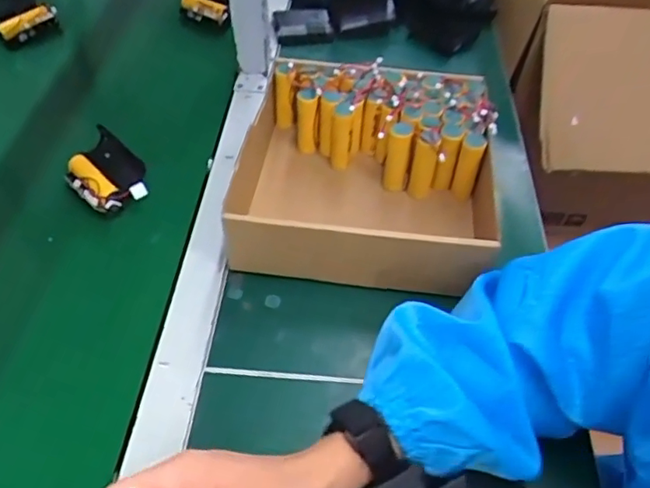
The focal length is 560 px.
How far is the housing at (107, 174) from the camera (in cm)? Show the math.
Opposite edges: (84, 151), (138, 200)
Physical size ≈ 7.2 cm
Size in the image = √((138 - 84)² + (200 - 151)²) = 73 px
Distance = focal length × physical size / size in the image = 560 × 7.2 / 73 = 55.2 cm
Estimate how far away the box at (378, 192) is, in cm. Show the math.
Opposite edges: (223, 204), (495, 204)
Physical size ≈ 26.4 cm
Size in the image = 495 - 223 = 272 px
Distance = focal length × physical size / size in the image = 560 × 26.4 / 272 = 54.4 cm
